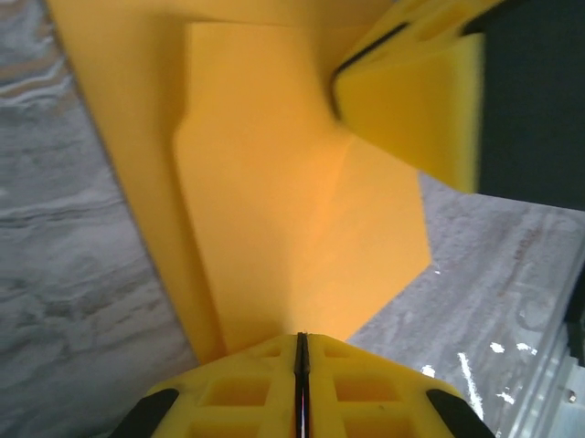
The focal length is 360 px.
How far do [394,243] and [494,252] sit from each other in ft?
0.29

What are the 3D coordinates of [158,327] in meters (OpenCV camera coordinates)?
(-0.029, 0.022, 0.074)

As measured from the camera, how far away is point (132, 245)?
0.226ft

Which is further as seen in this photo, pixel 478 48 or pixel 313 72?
pixel 313 72

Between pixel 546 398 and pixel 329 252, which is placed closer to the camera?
pixel 329 252

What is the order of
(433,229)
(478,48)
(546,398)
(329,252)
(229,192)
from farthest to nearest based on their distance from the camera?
(546,398) > (433,229) > (329,252) > (229,192) > (478,48)

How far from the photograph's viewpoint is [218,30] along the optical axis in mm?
76

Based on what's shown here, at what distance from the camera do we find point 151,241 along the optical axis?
0.07m

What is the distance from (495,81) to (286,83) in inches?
1.82

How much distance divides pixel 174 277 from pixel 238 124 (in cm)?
3.6

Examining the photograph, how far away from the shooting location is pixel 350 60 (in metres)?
0.09

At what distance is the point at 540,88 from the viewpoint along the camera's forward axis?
0.206 ft

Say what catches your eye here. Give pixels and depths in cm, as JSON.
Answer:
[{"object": "orange-yellow paper", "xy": [302, 228], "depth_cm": 9.6}]

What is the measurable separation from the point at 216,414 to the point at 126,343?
0.99 inches

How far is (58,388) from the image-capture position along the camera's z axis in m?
0.06

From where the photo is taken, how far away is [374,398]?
0.07m

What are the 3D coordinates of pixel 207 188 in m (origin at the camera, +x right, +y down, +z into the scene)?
(-0.019, -0.007, 0.077)

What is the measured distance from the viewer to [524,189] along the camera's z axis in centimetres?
7.7
